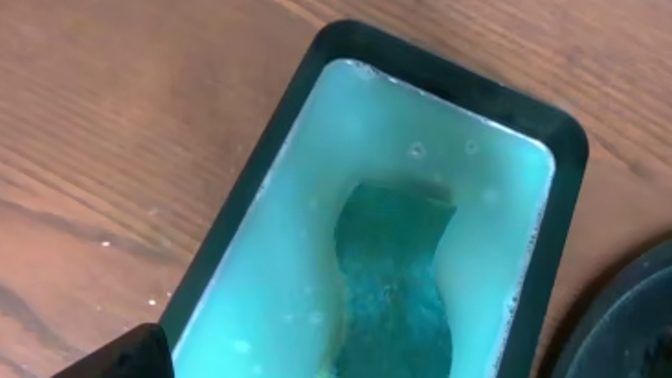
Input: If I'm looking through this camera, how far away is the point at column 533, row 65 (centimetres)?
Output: Approx. 42.3 centimetres
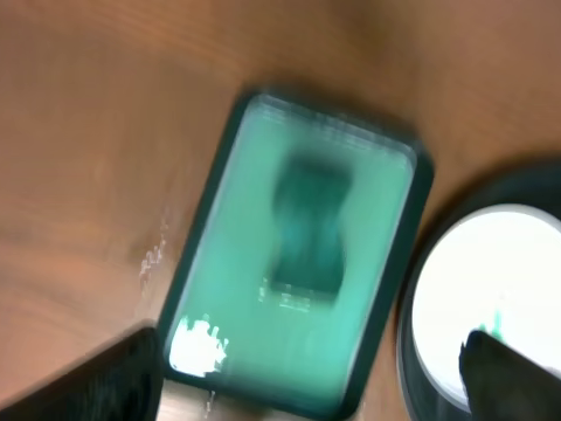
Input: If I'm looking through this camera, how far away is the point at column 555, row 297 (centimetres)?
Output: Approx. 36.2 centimetres
